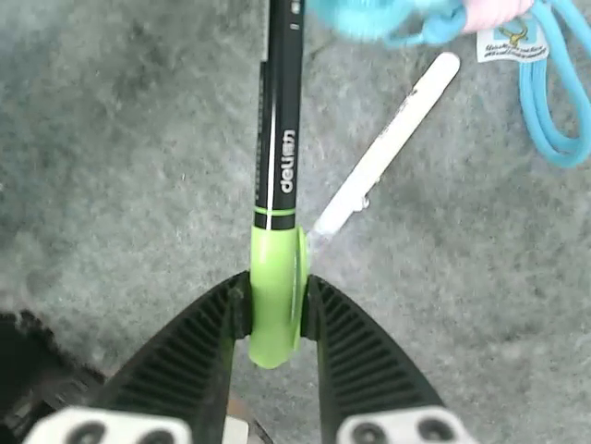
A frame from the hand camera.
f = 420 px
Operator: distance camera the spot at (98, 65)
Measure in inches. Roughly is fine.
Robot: In this image, the depth of the spot at (98, 65) is roughly 7 in.
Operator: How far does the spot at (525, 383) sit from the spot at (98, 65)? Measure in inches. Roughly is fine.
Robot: The spot at (98, 65) and the spot at (525, 383) sit about 12 in from each other.
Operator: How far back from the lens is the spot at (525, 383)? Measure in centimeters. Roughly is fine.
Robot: The depth of the spot at (525, 383) is 26 cm.
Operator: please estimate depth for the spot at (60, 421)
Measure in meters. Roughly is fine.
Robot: Along the camera's viewing axis, the spot at (60, 421) is 0.07 m out.
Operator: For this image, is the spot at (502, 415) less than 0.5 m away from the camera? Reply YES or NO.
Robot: YES
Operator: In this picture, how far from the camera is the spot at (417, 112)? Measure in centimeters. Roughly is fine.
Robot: From where the picture was taken, the spot at (417, 112) is about 19 cm away.
